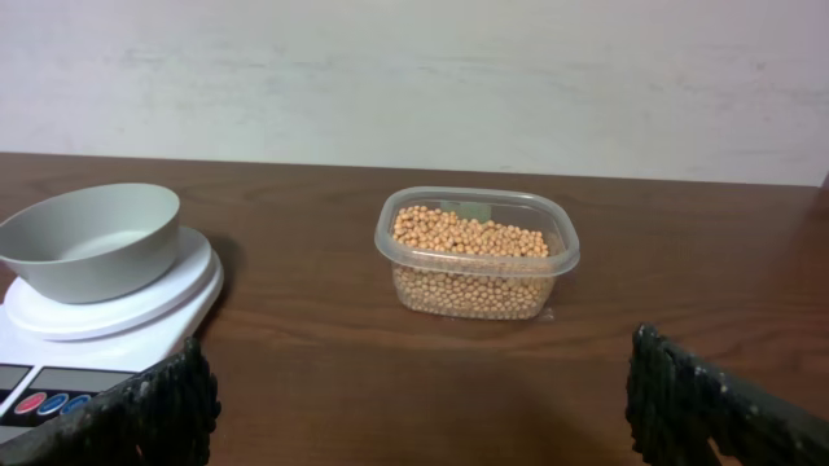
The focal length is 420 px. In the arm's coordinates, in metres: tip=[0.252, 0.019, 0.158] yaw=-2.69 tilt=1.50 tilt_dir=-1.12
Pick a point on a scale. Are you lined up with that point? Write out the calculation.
Scale: pixel (75, 347)
Spot straight below the gripper: below the image
Error right in the image ≈ -0.230 m
Error up in the image ≈ 0.147 m
Image right, in the arm's axes = (cos(yaw), sin(yaw)) = (cos(-2.69), sin(-2.69)) = (-0.900, -0.436)
Image up, in the arm's axes = (-sin(yaw), cos(yaw)) = (0.436, -0.900)
Move = error right × image right + error up × image up = -0.230 × (-0.900, -0.436) + 0.147 × (0.436, -0.900) = (0.271, -0.032) m
Target = tip + move = (0.252, 0.019) + (0.271, -0.032) = (0.523, -0.013) m
Length of the move = √(0.271² + (-0.032)²) = 0.273 m
Lined up (within 0.02 m)? 0.273 ≥ 0.02, so no
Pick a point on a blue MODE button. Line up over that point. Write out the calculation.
Blue MODE button: pixel (56, 401)
Spot straight below the gripper: below the image
Error right in the image ≈ -0.217 m
Error up in the image ≈ 0.107 m
Image right, in the arm's axes = (cos(yaw), sin(yaw)) = (cos(-2.69), sin(-2.69)) = (-0.900, -0.436)
Image up, in the arm's axes = (-sin(yaw), cos(yaw)) = (0.436, -0.900)
Move = error right × image right + error up × image up = -0.217 × (-0.900, -0.436) + 0.107 × (0.436, -0.900) = (0.242, -0.002) m
Target = tip + move = (0.252, 0.019) + (0.242, -0.002) = (0.494, 0.017) m
Length of the move = √(0.242² + (-0.002)²) = 0.242 m
Lined up already (within 0.02 m)? 0.242 ≥ 0.02, so no
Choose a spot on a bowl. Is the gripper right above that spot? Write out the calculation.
Bowl: pixel (91, 241)
Spot straight below the gripper: below the image
Error right in the image ≈ -0.275 m
Error up in the image ≈ 0.244 m
Image right, in the arm's axes = (cos(yaw), sin(yaw)) = (cos(-2.69), sin(-2.69)) = (-0.900, -0.436)
Image up, in the arm's axes = (-sin(yaw), cos(yaw)) = (0.436, -0.900)
Move = error right × image right + error up × image up = -0.275 × (-0.900, -0.436) + 0.244 × (0.436, -0.900) = (0.354, -0.100) m
Target = tip + move = (0.252, 0.019) + (0.354, -0.100) = (0.606, -0.081) m
Length of the move = √(0.354² + (-0.100)²) = 0.368 m
Lined up (within 0.02 m)? 0.368 ≥ 0.02, so no
